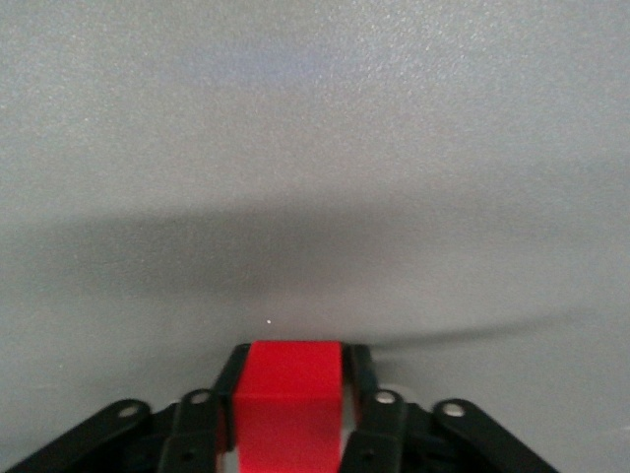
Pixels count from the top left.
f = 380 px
Question: camera to the spot at pixel [151, 68] distance pls
Answer: 128 millimeters

Question: Does the spot at pixel [385, 36] sit beyond the 300 millimeters mark from the camera?
Answer: No

Question: What depth would a depth sensor at the camera report for the spot at pixel [283, 150]?
Answer: 134 millimeters

Question: how far away is the spot at pixel [365, 333] from the spot at pixel [51, 187]
Answer: 129 millimeters

Question: Please compute the straight-line distance between the spot at pixel [290, 144] and the spot at pixel [385, 36].
Answer: 47 millimeters

Question: Find the real distance, not the image one, between the spot at pixel [283, 150] and the spot at pixel [103, 122].
Answer: 64 millimeters

Question: So how far away from us is the spot at pixel [103, 122] in this picture?
Answer: 132 millimeters

Question: Find the distance between the spot at pixel [51, 187] and the camera.
Answer: 138 millimeters

